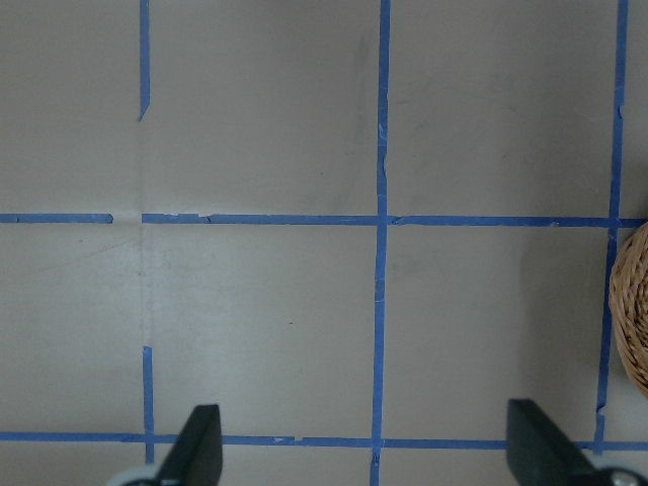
### Are my fingertips within 0.6 m of the light-brown woven wicker basket near (629, 278)?
Yes.

